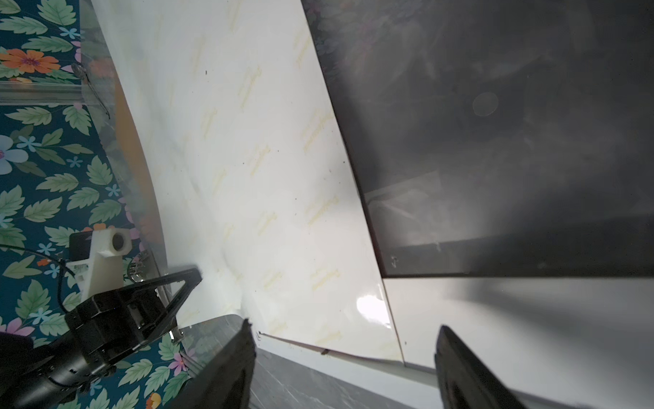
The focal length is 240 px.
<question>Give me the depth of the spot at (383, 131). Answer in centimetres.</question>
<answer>It's roughly 12.3 centimetres from the lens.</answer>
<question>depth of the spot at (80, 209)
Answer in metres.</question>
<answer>Close to 0.693 metres.</answer>
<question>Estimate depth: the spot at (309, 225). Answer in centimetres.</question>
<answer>Looks like 15.8 centimetres.</answer>
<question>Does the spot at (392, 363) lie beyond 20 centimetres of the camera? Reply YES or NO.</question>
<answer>NO</answer>
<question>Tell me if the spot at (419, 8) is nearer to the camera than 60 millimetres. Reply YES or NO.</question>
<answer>NO</answer>
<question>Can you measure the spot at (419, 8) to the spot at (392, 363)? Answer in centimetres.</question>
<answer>Around 17.0 centimetres.</answer>
